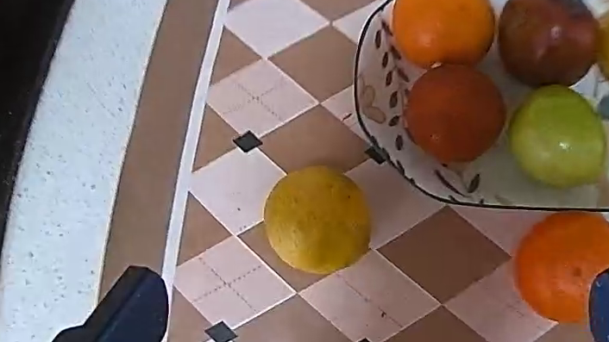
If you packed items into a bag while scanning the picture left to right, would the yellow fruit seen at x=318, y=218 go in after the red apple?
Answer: no
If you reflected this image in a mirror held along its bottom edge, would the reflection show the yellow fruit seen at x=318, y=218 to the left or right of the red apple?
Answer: left
